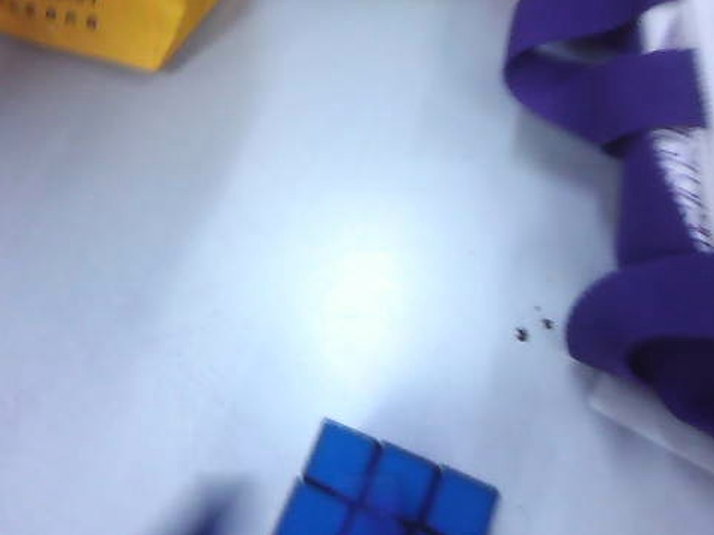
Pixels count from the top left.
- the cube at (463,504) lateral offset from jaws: 3.6 centimetres right
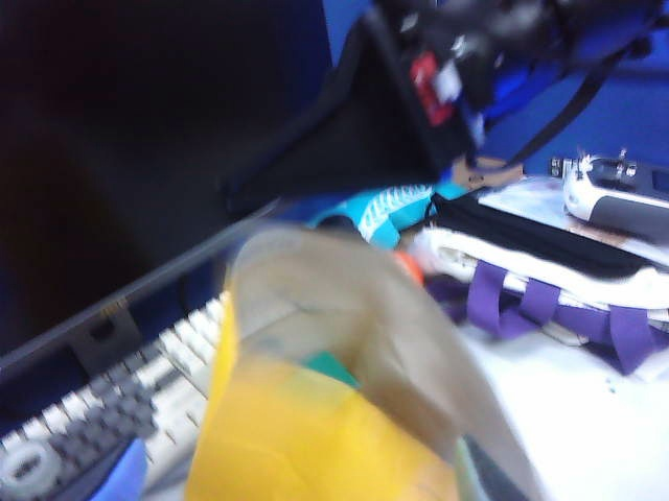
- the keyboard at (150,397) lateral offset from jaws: 18.8 centimetres left
